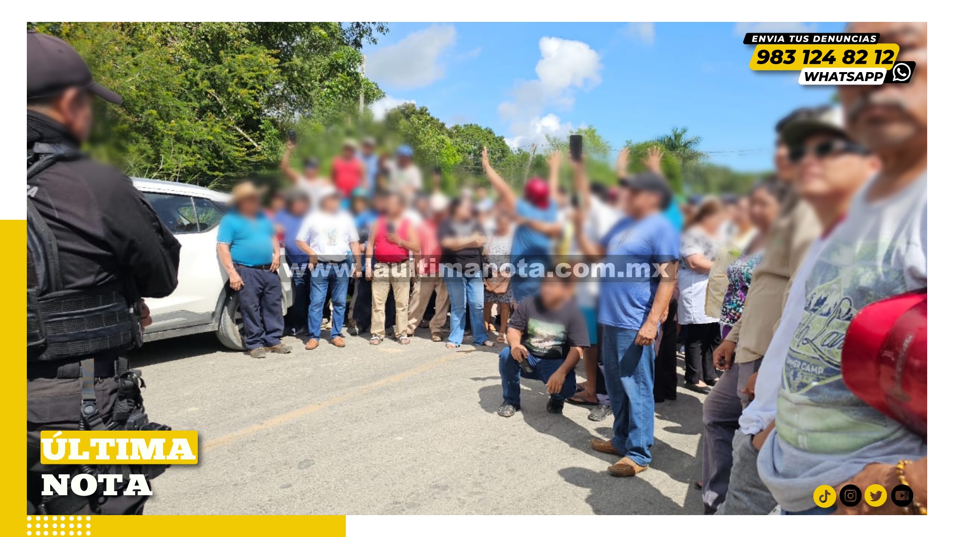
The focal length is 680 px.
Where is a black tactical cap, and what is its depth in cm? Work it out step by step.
Location: (58, 69)
Opposite edges: (27, 51), (120, 103)
Apparent size = √((120 − 27)² + (103 − 51)²) = 107 px
Physical size ≈ 24.8 cm
Distance = focal length × physical size ÷ apparent size = 680 × 24.8 ÷ 107 = 157.6 cm
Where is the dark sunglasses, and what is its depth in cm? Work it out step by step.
Location: (825, 150)
Opposite edges: (788, 154), (866, 149)
Apparent size = √((866 − 788)² + (154 − 149)²) = 78 px
Physical size ≈ 14.1 cm
Distance = focal length × physical size ÷ apparent size = 680 × 14.1 ÷ 78 = 122.9 cm
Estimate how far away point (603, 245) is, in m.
1.544
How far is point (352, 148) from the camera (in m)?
1.652
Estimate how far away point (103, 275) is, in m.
1.692
